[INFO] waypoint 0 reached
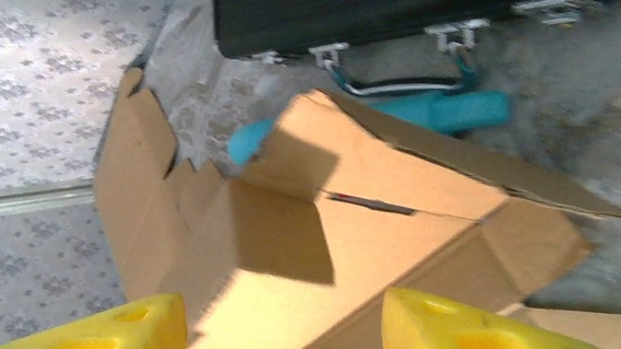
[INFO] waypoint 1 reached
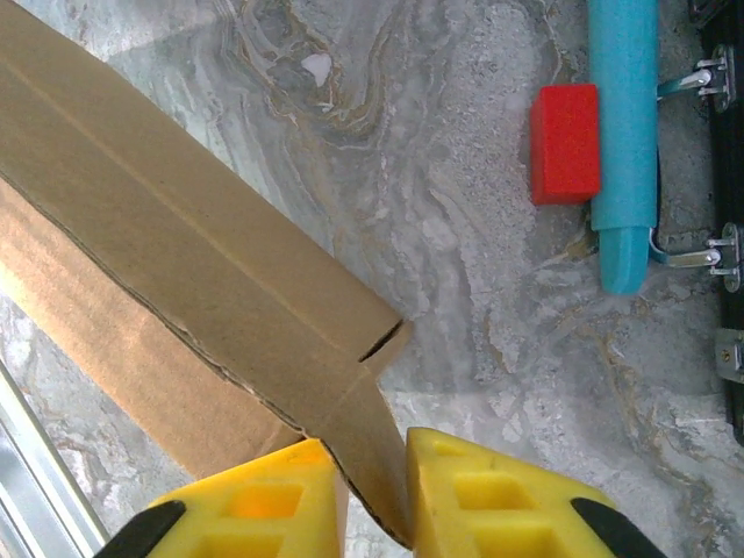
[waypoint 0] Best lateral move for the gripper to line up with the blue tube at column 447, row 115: right.
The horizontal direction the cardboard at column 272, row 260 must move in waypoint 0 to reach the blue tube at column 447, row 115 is right.
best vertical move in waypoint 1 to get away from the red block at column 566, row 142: down
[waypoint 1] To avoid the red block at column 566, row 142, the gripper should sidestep left.
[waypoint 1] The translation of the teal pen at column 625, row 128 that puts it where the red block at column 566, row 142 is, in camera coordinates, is 2.9 cm left, 0.6 cm down and 0.6 cm forward.
